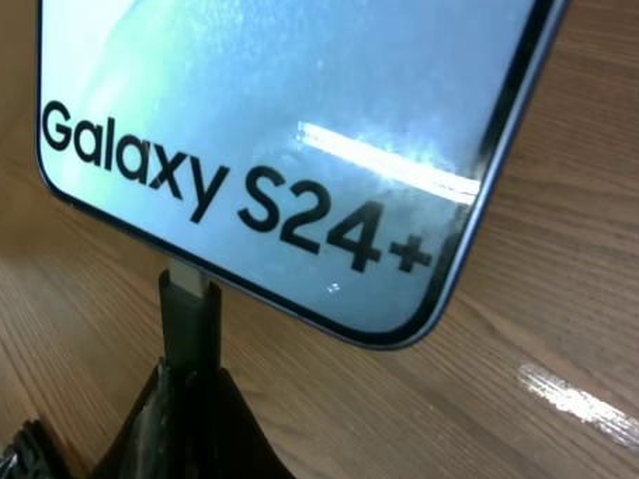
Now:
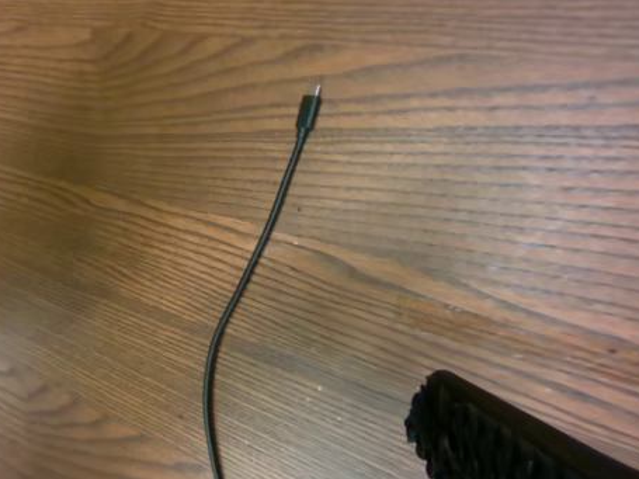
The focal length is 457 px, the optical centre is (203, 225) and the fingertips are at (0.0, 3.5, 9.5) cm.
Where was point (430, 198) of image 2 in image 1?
[578, 296]
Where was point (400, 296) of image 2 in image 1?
[527, 361]
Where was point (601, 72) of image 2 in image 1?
out of view
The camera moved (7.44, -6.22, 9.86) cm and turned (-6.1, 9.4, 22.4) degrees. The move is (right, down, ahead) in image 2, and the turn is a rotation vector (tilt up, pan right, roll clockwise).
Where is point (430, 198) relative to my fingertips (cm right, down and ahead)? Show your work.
In image 1: (578, 296)
Lens distortion: small
Without the rotation = (578, 296) rotated by (6.1, -9.4, -22.4) degrees = (459, 124)
Shift in y = 124 - 198 = -74 px
Pixels from centre = 124 - 225 = -101 px
Depth = (focal length * move down - pixels from centre * move ahead) / shift = (457 * (-6.22) - (-101) * 9.86) / (-74) = (-2842.54 - (-995.86)) / (-74) = -1846.68 / (-74) = 25.0 cm
Right of the camera = (x - centre x) * depth / focal length = (430 - 203) * 25.0 / 457 = 12.4 cm
Down from the camera = (y - centre y) * depth / focal length = (198 - 225) * 25.0 / 457 = -1.5 cm
Offset = (right, down, depth) - fingertips = (12.4, -1.5, 25.0) - (0.0, 3.5, 9.5) = (12.4, -5.0, 15.5) cm
Would closing now pinch that exact spot? no
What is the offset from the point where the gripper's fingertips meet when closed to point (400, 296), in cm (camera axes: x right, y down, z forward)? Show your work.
In image 1: (527, 361)
Lens distortion: small
Without the rotation = (527, 361) rotated by (6.1, -9.4, -22.4) degrees = (439, 195)
Shift in y = 195 - 296 = -101 px
Pixels from centre = 195 - 225 = -30 px
Depth = (focal length * move down - pixels from centre * move ahead) / shift = (457 * (-6.22) - (-30) * 9.86) / (-101) = (-2842.54 - (-295.8)) / (-101) = -2546.74 / (-101) = 25.2 cm
Right of the camera = (x - centre x) * depth / focal length = (400 - 203) * 25.2 / 457 = 10.9 cm
Down from the camera = (y - centre y) * depth / focal length = (296 - 225) * 25.2 / 457 = 3.9 cm
Offset = (right, down, depth) - fingertips = (10.9, 3.9, 25.2) - (0.0, 3.5, 9.5) = (10.9, 0.4, 15.7) cm
Would closing now pinch that exact spot? no
